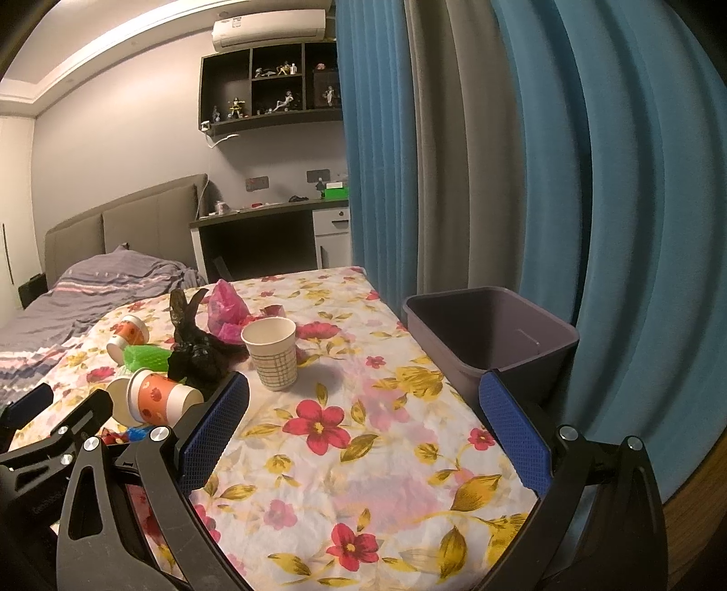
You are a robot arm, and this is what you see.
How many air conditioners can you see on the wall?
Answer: One
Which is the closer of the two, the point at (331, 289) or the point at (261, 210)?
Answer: the point at (331, 289)
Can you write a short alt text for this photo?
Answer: A robot's open gripper over a flowery cloth scattered with paper cups and crumpled plastic bags in a bedroom.
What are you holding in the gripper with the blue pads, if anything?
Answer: Nothing, it's open and empty
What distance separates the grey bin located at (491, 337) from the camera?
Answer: 0.545 meters
